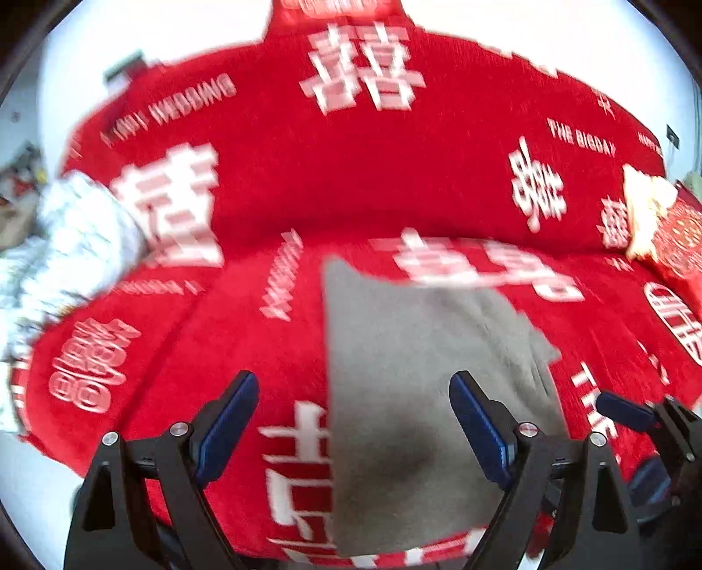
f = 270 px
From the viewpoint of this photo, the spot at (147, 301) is 39.8 cm away.
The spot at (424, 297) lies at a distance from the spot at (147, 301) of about 47.3 cm.
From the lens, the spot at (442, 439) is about 16.5 cm away.
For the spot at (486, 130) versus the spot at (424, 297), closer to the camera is the spot at (424, 297).
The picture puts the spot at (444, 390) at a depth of 19.1 cm.
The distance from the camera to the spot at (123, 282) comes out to 44.2 cm.
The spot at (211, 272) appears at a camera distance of 52.2 cm.
